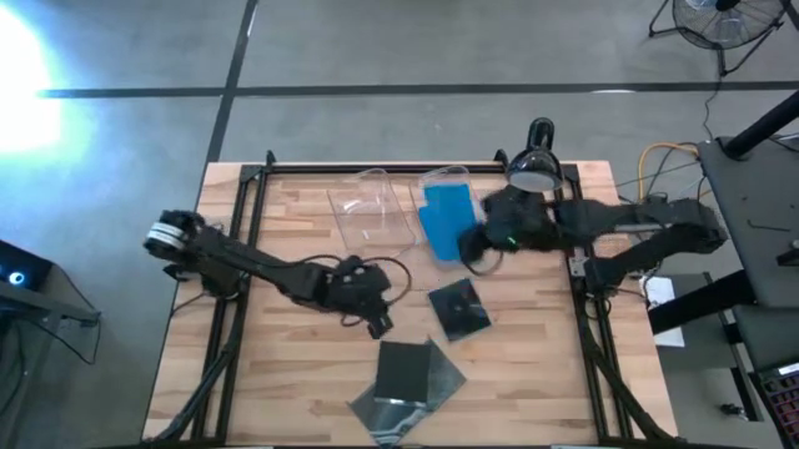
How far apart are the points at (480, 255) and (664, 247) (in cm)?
34.9
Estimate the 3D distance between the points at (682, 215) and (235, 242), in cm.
73.1
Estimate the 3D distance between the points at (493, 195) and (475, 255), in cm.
11.6
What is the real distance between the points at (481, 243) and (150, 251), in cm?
57.4
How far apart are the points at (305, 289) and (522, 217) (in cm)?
38.8
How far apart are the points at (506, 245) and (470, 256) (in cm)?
7.1
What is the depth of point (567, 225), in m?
0.629
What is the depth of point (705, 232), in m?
0.642
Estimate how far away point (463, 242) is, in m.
0.721
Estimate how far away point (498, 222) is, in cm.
64.7
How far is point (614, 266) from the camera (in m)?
0.861
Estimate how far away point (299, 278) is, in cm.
70.5
